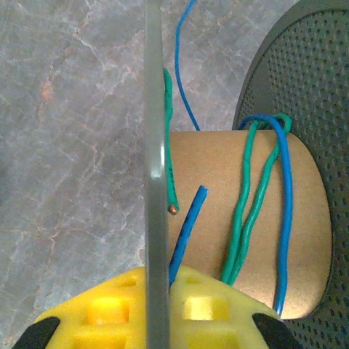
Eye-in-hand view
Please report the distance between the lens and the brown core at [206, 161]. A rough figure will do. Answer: The brown core at [206, 161] appears at a camera distance of 14 cm.
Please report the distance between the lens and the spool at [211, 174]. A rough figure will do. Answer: The spool at [211, 174] appears at a camera distance of 14 cm.
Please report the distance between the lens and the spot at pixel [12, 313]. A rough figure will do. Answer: The spot at pixel [12, 313] appears at a camera distance of 30 cm.
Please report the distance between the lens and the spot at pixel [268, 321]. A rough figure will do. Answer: The spot at pixel [268, 321] appears at a camera distance of 6 cm.
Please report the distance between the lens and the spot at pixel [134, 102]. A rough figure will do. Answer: The spot at pixel [134, 102] appears at a camera distance of 30 cm.
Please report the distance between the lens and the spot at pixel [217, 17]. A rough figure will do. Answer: The spot at pixel [217, 17] appears at a camera distance of 30 cm.
